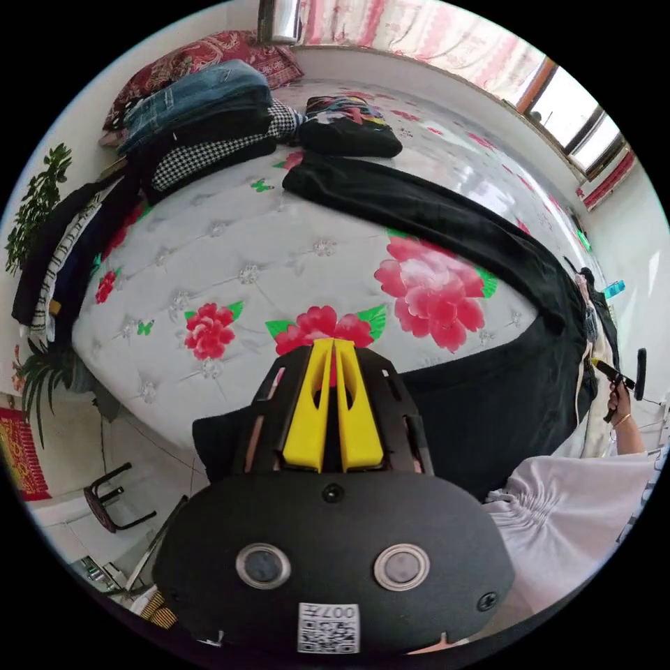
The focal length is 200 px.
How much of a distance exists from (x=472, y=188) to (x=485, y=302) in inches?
17.05

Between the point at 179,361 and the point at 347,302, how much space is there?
0.261 metres

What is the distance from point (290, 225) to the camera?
0.967 feet

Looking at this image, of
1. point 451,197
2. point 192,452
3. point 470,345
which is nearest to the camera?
point 192,452

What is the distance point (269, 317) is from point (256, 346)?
44 millimetres

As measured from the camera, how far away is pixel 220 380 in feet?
0.754

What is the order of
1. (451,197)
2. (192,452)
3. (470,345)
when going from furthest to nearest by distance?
(451,197) > (470,345) > (192,452)

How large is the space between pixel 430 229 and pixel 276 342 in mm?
336

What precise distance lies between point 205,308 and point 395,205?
0.376 metres

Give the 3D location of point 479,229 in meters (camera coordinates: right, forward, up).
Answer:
(0.306, 0.318, 0.239)

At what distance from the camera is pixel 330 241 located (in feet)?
0.964

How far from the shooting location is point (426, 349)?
269 millimetres

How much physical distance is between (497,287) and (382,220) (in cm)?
27.2

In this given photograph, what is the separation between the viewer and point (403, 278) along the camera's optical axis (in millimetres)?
290

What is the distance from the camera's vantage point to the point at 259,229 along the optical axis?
288 mm

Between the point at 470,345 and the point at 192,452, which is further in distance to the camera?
the point at 470,345

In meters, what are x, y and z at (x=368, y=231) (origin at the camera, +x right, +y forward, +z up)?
(0.052, 0.306, 0.186)

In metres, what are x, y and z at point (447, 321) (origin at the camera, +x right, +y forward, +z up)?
(0.172, 0.282, 0.029)

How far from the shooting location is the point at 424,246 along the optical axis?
1.024 ft

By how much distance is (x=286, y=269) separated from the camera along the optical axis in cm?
27.6

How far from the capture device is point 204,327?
24.4 cm

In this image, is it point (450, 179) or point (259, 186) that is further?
point (450, 179)
